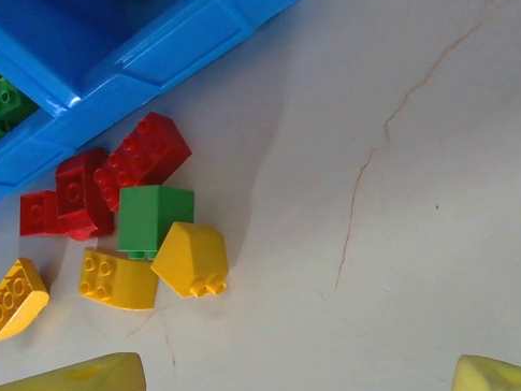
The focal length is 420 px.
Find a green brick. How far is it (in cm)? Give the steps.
Position in the image: (148, 210)
Opposite edges: (118, 222), (192, 222)
Size in the image = 192 − 118 = 74 px
Actual size ≈ 4.4 cm
Depth = focal length × actual size ÷ size in the image = 420 × 4.4 ÷ 74 = 25.0 cm
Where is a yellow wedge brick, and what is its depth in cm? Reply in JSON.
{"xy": [19, 298], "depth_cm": 31.6}
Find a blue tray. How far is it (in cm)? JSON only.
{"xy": [88, 48], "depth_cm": 25.8}
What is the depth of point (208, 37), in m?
0.21
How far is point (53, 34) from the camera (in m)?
0.24
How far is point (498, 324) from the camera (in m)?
0.18
